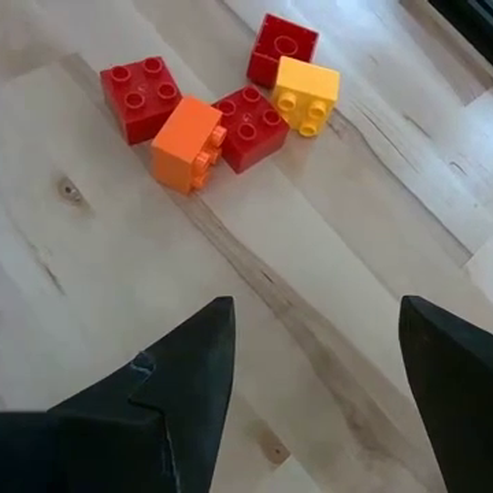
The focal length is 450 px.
In the horizontal range covered by the small orange block @ (188, 141) and the yellow cube @ (307, 82), is the small orange block @ (188, 141) at the right or left end? Left.
After a horizontal mirror of the image, is the small orange block @ (188, 141) found to the right or left of the yellow cube @ (307, 82)? Right.
